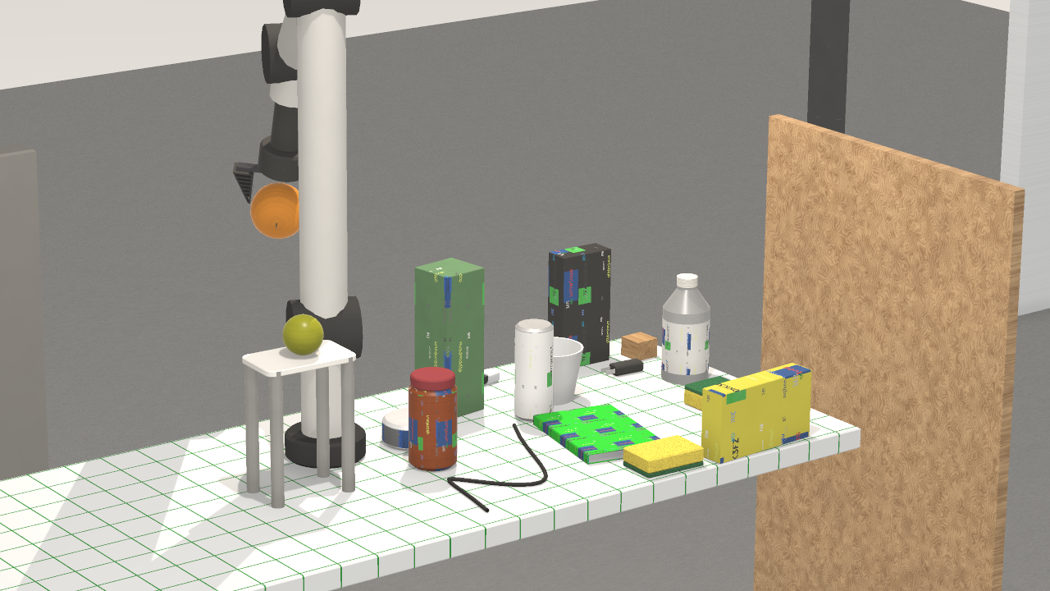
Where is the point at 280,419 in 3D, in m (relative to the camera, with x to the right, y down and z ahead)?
(-0.309, 0.157, 3.929)

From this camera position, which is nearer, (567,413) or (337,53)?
(337,53)

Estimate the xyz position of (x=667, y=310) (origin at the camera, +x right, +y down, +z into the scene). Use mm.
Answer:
(202, 22, 4420)

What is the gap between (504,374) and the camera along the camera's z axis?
4473mm

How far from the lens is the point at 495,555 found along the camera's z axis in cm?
549.9

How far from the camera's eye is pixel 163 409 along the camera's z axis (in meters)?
6.219

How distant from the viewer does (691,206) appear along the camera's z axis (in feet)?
25.184

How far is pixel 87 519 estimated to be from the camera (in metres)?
3.922

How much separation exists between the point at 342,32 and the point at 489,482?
614 mm

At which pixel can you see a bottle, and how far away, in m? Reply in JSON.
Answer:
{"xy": [685, 333], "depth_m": 4.414}

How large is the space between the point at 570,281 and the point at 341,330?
19.92 inches

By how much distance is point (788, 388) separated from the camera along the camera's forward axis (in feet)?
13.728

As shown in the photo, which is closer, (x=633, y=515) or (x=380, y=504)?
(x=380, y=504)

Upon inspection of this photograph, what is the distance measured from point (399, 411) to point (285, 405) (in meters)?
2.055

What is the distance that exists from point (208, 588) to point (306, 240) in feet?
1.769

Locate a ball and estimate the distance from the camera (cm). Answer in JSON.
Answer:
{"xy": [303, 334], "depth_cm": 393.8}

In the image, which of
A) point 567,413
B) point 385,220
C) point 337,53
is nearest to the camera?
point 337,53

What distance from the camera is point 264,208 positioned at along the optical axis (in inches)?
173.19

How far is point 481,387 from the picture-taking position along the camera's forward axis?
431.6 cm
